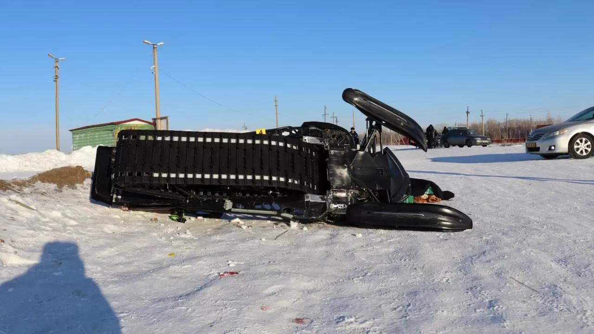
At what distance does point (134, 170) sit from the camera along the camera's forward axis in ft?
15.7

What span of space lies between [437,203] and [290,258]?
3983mm

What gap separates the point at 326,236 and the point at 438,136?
31.3m

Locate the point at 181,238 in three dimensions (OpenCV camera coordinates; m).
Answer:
(-1.27, 0.78, 4.92)

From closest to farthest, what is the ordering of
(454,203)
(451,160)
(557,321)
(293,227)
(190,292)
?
(557,321) → (190,292) → (293,227) → (454,203) → (451,160)

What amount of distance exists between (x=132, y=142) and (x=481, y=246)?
12.4ft

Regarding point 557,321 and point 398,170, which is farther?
point 398,170

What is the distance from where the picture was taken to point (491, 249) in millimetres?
4203

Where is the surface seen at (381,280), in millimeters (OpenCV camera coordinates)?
(651, 878, 3461)

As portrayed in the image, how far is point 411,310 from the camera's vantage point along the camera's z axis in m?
2.87

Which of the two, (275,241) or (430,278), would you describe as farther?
(275,241)

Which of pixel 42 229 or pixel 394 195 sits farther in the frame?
pixel 394 195

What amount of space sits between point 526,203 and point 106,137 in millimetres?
32520

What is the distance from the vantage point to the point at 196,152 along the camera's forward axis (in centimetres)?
487

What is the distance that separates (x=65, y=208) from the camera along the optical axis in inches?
221

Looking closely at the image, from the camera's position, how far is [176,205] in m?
5.55

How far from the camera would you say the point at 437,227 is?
4996 millimetres

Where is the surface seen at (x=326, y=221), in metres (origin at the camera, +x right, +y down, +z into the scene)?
(0.39, 0.72, 5.94)

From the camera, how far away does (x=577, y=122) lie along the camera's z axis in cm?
1234

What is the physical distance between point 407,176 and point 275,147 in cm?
232

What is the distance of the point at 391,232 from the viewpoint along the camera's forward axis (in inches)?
204

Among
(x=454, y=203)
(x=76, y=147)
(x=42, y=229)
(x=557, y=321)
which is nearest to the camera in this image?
(x=557, y=321)

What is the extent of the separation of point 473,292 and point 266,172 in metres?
2.47
